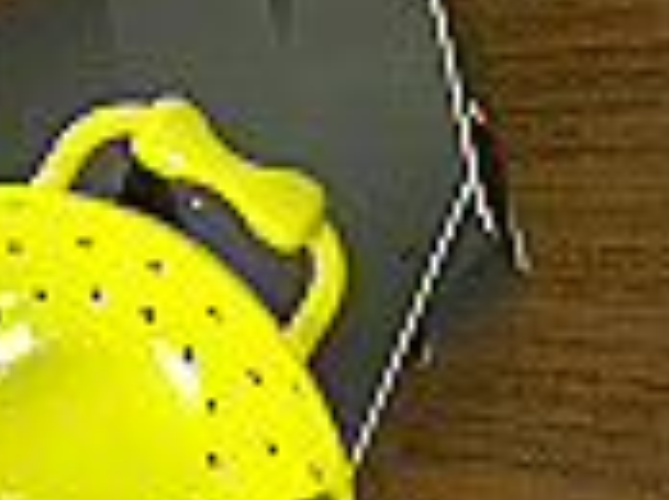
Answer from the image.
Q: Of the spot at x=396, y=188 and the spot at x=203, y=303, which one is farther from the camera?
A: the spot at x=396, y=188
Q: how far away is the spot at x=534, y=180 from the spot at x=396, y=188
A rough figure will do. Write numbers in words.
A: eighteen centimetres
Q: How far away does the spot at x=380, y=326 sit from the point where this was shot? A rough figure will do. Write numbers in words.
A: forty-five centimetres
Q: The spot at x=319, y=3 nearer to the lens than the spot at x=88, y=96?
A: yes
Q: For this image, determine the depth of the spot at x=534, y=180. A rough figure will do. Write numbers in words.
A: fifty-eight centimetres
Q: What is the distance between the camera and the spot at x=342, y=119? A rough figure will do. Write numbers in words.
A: forty-five centimetres
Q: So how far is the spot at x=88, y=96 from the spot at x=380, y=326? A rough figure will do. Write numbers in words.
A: thirty centimetres
